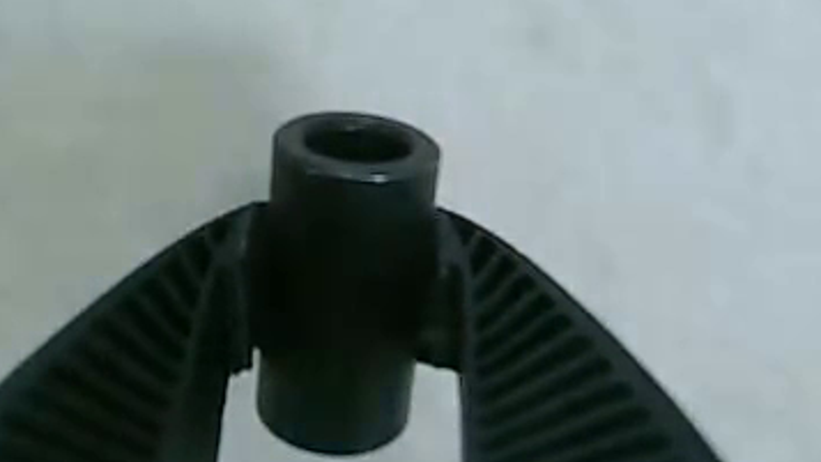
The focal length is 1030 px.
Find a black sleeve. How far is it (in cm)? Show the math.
Position in the image: (348, 334)
Edges: (333, 452), (375, 115)
Size in pixels = sqrt((375 - 333)**2 + (452 - 115)**2) = 340 px
Physical size ~ 4.1 cm
Distance from the camera = focal length * physical size / size in pixels = 1030 * 4.1 / 340 = 12.4 cm
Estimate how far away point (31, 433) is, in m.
0.09
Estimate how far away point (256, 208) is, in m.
0.13
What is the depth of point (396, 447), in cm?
15.7
